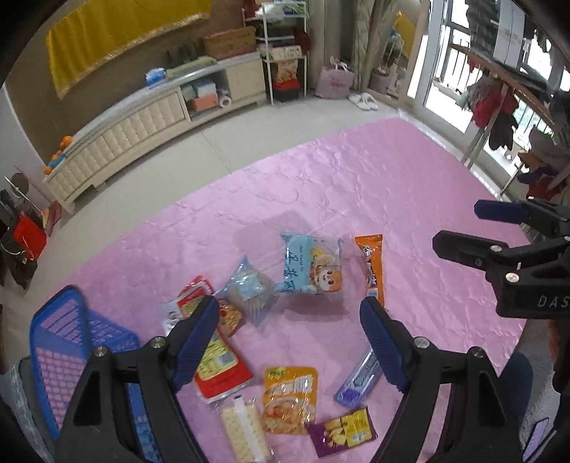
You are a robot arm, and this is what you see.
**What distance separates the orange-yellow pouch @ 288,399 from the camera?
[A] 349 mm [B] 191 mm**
B

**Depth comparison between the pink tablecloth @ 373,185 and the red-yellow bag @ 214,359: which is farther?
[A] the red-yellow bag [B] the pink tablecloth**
B

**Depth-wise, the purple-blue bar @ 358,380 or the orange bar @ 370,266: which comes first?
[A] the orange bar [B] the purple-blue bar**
B

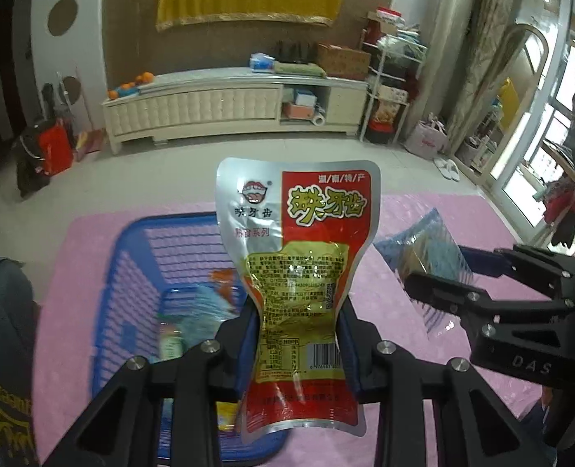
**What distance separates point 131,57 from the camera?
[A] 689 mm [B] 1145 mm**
B

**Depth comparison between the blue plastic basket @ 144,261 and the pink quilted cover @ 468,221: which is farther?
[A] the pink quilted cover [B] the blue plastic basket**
A

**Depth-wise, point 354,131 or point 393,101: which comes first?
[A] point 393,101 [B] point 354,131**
A

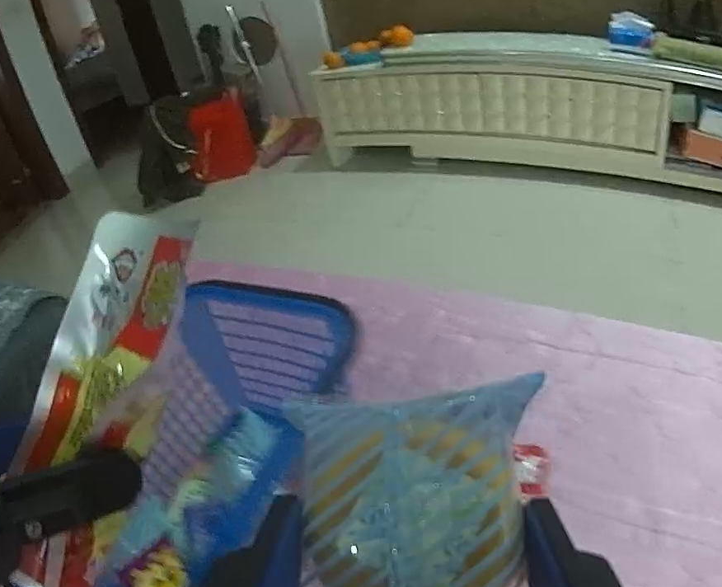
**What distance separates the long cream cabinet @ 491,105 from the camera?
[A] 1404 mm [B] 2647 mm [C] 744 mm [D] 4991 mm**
A

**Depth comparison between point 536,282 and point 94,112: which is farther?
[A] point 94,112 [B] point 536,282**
A

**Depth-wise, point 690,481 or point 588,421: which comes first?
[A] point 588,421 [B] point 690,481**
B

